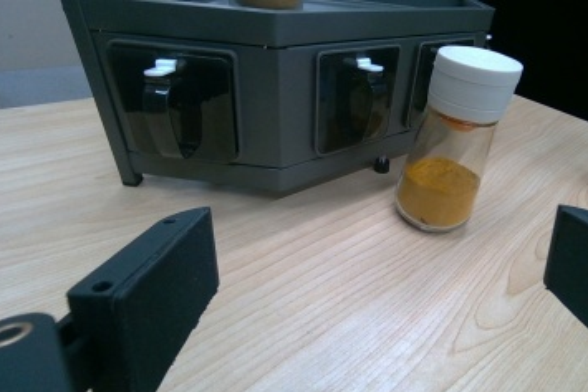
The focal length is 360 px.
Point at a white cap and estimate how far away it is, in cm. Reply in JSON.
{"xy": [476, 75], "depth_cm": 22.1}
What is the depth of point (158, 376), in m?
0.070
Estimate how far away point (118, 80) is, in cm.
24.8
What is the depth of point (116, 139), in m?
0.287
